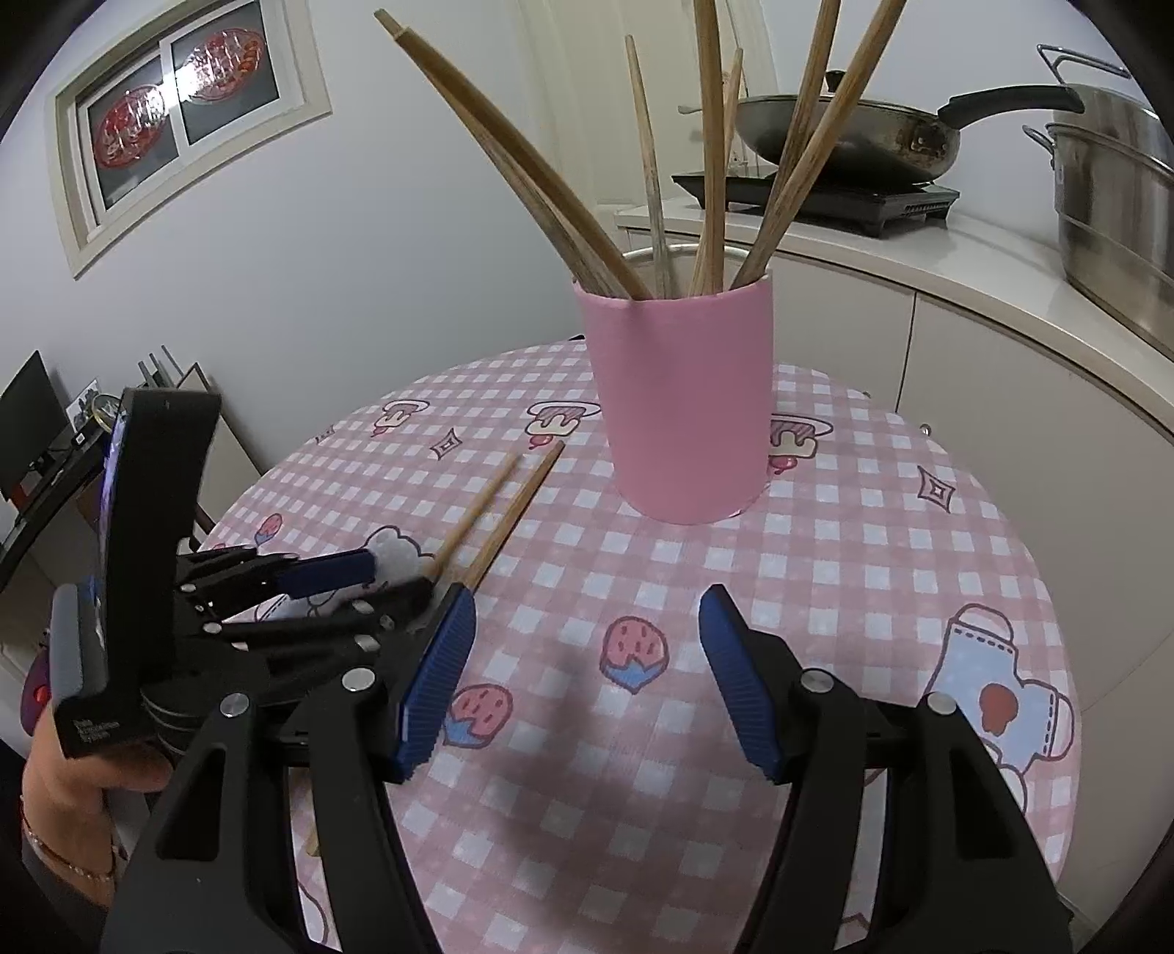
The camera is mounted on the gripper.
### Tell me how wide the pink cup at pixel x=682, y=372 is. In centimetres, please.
7.3 cm

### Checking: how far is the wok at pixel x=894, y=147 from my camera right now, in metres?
0.287 m

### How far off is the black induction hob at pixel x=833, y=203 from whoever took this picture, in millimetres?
319 mm

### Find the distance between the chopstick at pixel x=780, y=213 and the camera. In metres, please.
0.114 m

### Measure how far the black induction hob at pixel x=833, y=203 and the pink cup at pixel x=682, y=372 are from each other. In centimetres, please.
33.9 cm

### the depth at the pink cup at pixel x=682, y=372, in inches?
6.1 in

